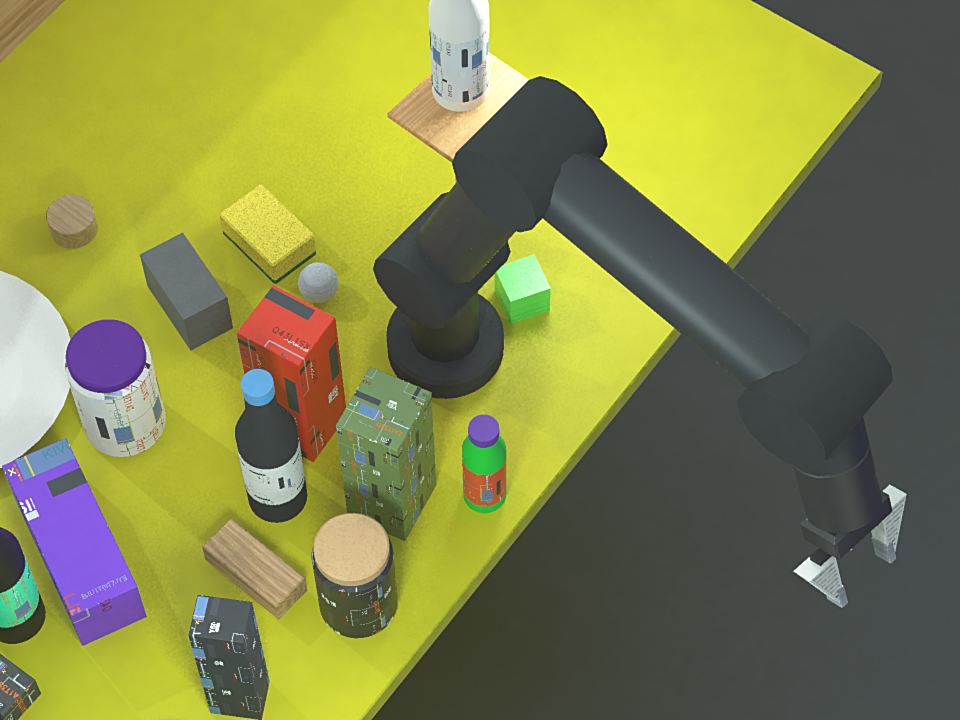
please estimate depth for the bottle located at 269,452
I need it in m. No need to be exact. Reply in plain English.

The depth is 2.3m.

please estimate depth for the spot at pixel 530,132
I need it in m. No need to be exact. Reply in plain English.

The depth is 2.0m.

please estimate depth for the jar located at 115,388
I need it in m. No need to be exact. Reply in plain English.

The depth is 2.3m.

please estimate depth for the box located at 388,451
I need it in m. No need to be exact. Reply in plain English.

The depth is 2.2m.

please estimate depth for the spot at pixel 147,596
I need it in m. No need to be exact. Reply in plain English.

The depth is 2.3m.

